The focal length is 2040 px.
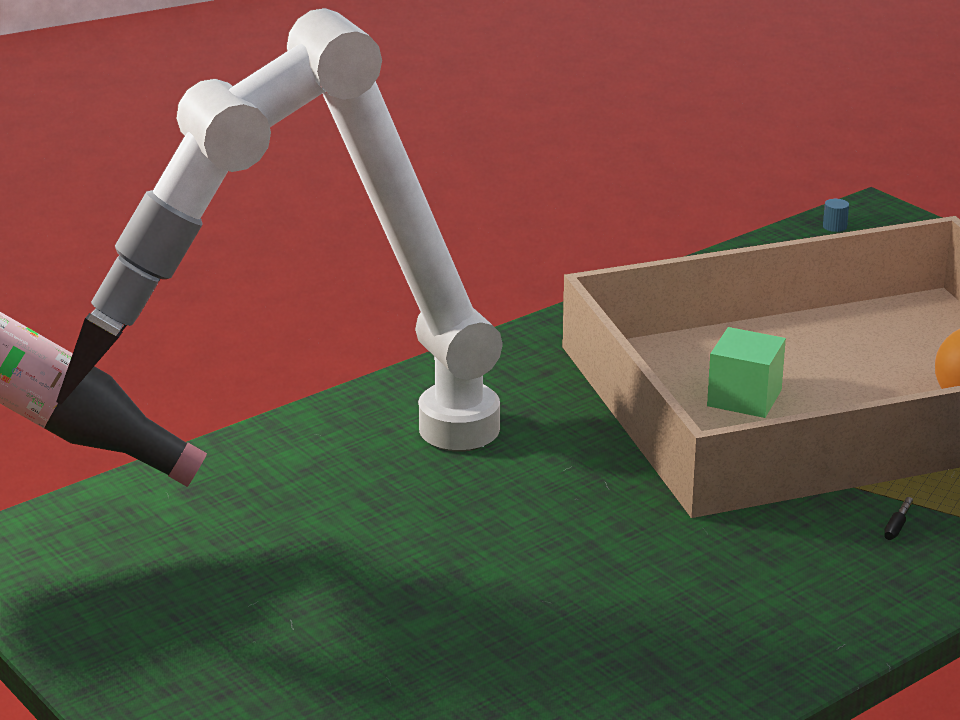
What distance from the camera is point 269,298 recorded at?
333.7cm

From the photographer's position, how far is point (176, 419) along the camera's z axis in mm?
2999

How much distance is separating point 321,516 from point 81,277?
73.42 inches

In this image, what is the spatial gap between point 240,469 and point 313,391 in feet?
4.500

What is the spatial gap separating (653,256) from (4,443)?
1.155m

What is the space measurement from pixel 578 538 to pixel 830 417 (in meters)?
0.225

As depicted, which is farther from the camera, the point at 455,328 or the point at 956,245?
the point at 956,245

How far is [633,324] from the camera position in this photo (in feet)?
6.188

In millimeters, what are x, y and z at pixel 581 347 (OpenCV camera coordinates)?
(91, -11, 1831)

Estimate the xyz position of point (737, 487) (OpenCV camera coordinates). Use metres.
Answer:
(0.207, 0.102, 1.635)

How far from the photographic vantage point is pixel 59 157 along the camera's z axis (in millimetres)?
3843

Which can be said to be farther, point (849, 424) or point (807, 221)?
point (807, 221)

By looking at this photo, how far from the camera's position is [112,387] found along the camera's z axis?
5.062 feet

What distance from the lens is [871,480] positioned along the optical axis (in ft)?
5.499

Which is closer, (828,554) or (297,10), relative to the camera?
(828,554)

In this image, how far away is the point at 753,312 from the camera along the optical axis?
75.71 inches

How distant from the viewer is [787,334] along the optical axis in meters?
1.898
